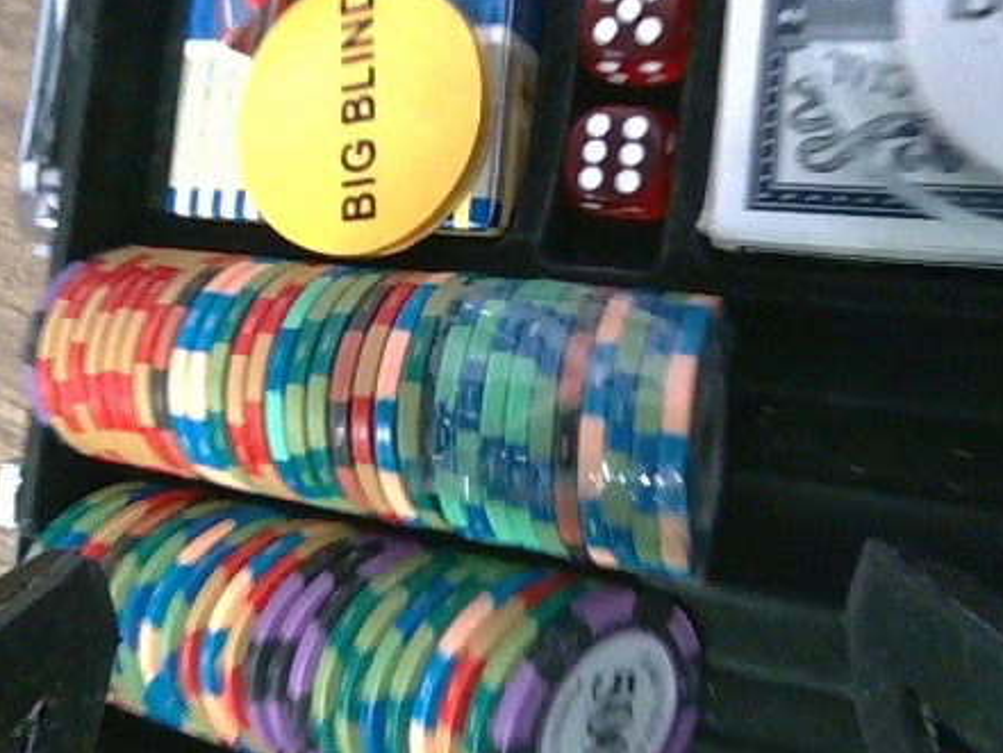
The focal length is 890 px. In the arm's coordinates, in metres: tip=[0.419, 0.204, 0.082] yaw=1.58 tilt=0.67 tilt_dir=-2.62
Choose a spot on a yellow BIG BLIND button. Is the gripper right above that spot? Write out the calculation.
Yellow BIG BLIND button: pixel (365, 101)
Spot straight below the gripper: (551, 559)
Offset right in the image ~ -0.031 m
Offset up in the image ~ 0.069 m
Image right, in the arm's axes = (cos(yaw), sin(yaw)) = (cos(1.58), sin(1.58)) = (-0.009, 1.000)
Image up, in the arm's axes = (-sin(yaw), cos(yaw)) = (-1.000, -0.009)
Move = offset right * image right + offset up * image up = -0.031 * (-0.009, 1.000) + 0.069 * (-1.000, -0.009) = (-0.069, -0.032) m
Target = tip + move = (0.419, 0.204) + (-0.069, -0.032) = (0.350, 0.172) m
Length of the move = sqrt((-0.069)**2 + (-0.032)**2) = 0.076 m
Lined up (within 0.02 m)? 0.076 >= 0.02, so no
